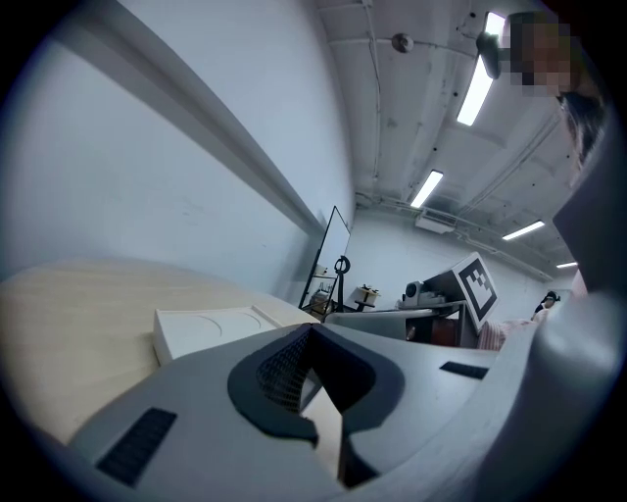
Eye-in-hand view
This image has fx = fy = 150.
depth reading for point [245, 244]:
101 centimeters
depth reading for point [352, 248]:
391 centimeters
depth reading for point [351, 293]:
363 centimeters
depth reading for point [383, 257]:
362 centimeters
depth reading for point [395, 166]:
246 centimeters
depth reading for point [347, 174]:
240 centimeters
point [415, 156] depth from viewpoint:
206 centimeters
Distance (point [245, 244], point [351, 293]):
325 centimeters
